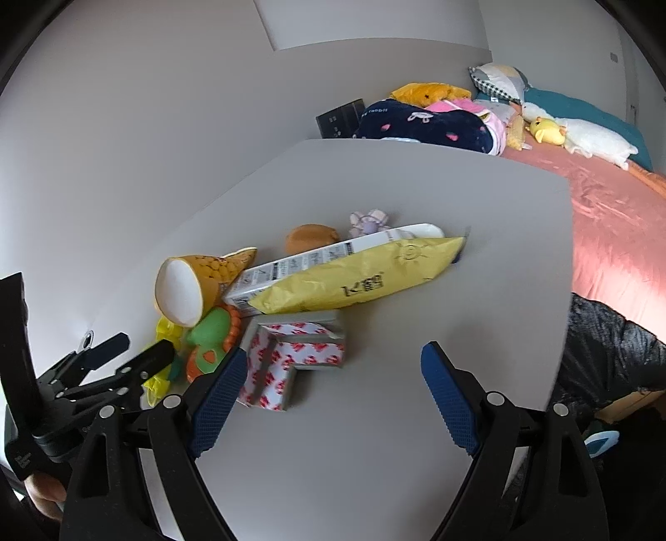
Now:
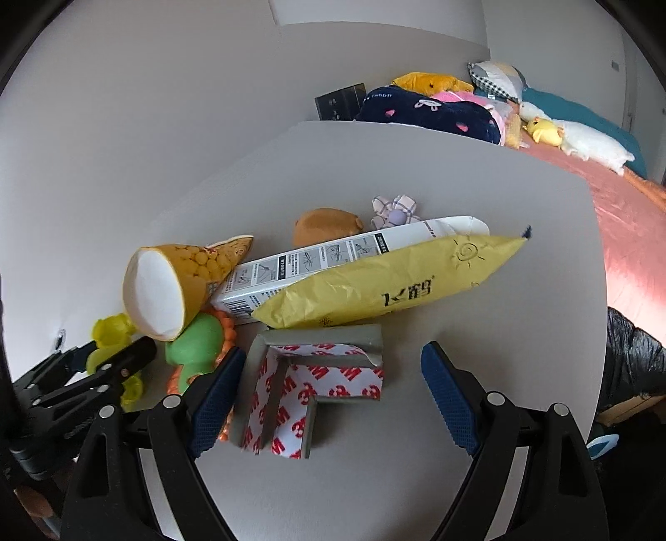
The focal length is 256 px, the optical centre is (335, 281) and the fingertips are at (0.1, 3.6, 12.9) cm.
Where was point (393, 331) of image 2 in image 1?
[359, 317]
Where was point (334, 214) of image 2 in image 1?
[315, 229]
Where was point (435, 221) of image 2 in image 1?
[395, 229]
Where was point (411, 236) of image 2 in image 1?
[373, 242]
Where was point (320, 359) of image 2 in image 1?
[299, 337]
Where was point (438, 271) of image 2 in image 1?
[386, 268]
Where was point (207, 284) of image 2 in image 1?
[219, 284]
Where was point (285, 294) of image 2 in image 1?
[272, 288]
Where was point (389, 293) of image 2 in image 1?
[346, 286]
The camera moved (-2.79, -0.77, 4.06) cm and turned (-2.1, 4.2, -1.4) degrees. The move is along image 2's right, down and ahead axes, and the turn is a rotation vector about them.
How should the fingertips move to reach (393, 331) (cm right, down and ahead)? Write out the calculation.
Match in image 1: (359, 317)
Lens distortion: small
Corrected for the turn = (359, 317) rotated by (2.1, -4.2, 1.4) degrees = (339, 308)
Disparity in x = 339 - 393 = -54 px
Pixels from centre = 339 - 335 = 4 px
Depth = (focal length × move right - pixels from centre × move ahead) / disparity = (256 × (-2.79) - 4 × 4.06) / (-54) = (-714.24 - 16.24) / (-54) = -730.48 / (-54) = 13.5 cm
Right of the camera ≈ 3.2 cm
Down from the camera ≈ 2.7 cm
Offset = (right, down, depth) - fingertips = (3.2, 2.7, 13.5) - (0.1, 3.6, 12.9) = (3.1, -0.9, 0.6) cm
If I closed now, would that point be between the fingertips? maybe
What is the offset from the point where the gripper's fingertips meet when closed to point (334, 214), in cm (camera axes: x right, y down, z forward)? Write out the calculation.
Match in image 1: (315, 229)
Lens distortion: small
Corrected for the turn = (315, 229) rotated by (2.1, -4.2, 1.4) degrees = (297, 218)
Disparity in x = 297 - 334 = -37 px
Pixels from centre = 297 - 335 = -38 px
Depth = (focal length × move right - pixels from centre × move ahead) / disparity = (256 × (-2.79) - (-38) × 4.06) / (-37) = (-714.24 - (-154.28)) / (-37) = -559.96 / (-37) = 15.1 cm
Right of the camera = (x - centre x) × depth / focal length = (334 - 335) × 15.1 / 256 = -0.1 cm
Down from the camera = (y - centre y) × depth / focal length = (214 - 281) × 15.1 / 256 = -4.0 cm
Offset = (right, down, depth) - fingertips = (-0.1, -4.0, 15.1) - (0.1, 3.6, 12.9) = (-0.2, -7.6, 2.2) cm
If I closed now, would that point be between the fingertips? no
